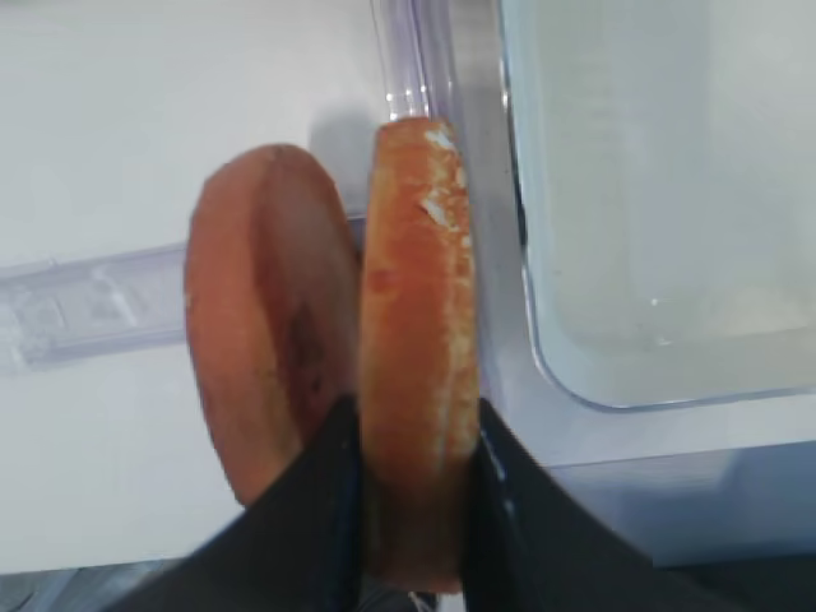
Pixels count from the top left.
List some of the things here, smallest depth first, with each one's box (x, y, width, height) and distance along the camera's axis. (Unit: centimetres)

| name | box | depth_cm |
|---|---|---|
| clear plastic strip | [371, 0, 125, 397] | 18.8 |
| clear plastic container | [502, 0, 314, 408] | 19.4 |
| clear plastic container | [0, 0, 388, 374] | 20.5 |
| clear plastic container | [0, 0, 464, 375] | 23.1 |
| clear plastic strip | [0, 244, 186, 131] | 23.1 |

